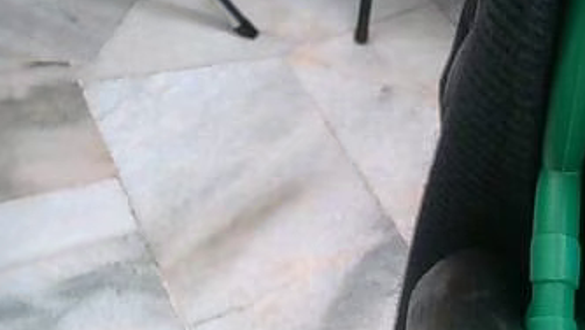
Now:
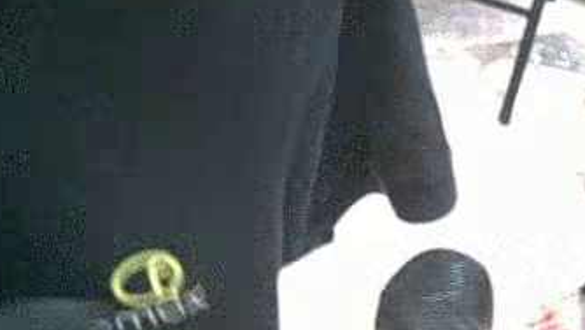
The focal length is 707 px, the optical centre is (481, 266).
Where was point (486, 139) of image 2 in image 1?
hidden
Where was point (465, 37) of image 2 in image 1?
hidden
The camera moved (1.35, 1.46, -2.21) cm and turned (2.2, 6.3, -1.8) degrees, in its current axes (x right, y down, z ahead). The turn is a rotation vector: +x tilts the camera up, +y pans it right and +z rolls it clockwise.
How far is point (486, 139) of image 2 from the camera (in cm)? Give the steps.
Match in image 1: hidden, so can't triangulate
Depth ≈ 129.3 cm
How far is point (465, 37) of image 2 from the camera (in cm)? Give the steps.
Match in image 1: hidden, so can't triangulate
Depth ≈ 145.2 cm
